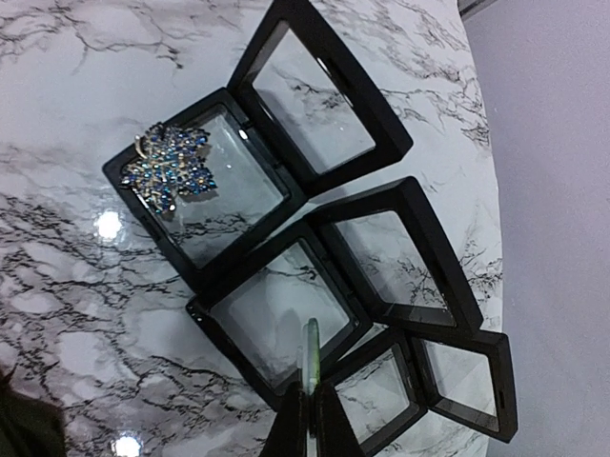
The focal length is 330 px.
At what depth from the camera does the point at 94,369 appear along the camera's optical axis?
115 mm

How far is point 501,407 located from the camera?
0.124 metres

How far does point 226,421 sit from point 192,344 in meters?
0.044

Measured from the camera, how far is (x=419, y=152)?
0.203 meters

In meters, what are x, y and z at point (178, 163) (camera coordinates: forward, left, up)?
(0.127, 0.053, 0.027)

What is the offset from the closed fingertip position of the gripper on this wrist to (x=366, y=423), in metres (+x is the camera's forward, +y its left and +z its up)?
(0.074, -0.034, -0.064)

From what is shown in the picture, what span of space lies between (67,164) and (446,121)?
0.791ft

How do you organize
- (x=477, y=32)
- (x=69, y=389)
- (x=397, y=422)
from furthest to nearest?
(x=477, y=32)
(x=397, y=422)
(x=69, y=389)

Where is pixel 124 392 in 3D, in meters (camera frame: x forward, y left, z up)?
(0.120, 0.084, -0.076)

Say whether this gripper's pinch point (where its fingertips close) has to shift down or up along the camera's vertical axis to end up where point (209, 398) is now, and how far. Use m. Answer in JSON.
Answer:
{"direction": "down", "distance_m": 0.029}

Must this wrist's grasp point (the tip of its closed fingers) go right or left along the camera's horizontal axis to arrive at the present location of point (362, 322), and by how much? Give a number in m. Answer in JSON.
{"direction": "right", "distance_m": 0.028}

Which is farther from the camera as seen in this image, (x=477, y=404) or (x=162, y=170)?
(x=477, y=404)

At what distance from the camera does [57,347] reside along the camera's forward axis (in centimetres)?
10.9

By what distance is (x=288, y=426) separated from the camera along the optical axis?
0.221ft

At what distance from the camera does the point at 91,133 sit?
12.3 centimetres

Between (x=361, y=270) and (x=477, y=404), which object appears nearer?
(x=361, y=270)

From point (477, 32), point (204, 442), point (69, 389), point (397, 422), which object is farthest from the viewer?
point (477, 32)

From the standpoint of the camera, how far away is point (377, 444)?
0.163m

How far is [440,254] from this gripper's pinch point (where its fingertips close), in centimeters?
6.3

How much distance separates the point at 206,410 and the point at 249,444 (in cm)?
3.1

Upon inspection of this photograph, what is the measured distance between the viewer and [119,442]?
0.114 m

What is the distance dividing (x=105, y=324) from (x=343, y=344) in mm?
116

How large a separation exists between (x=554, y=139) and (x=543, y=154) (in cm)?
1.9

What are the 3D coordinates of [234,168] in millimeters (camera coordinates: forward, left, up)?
(148, 33, 27)

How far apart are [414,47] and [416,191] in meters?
0.177

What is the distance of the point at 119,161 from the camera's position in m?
0.122

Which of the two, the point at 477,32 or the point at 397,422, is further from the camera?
the point at 477,32
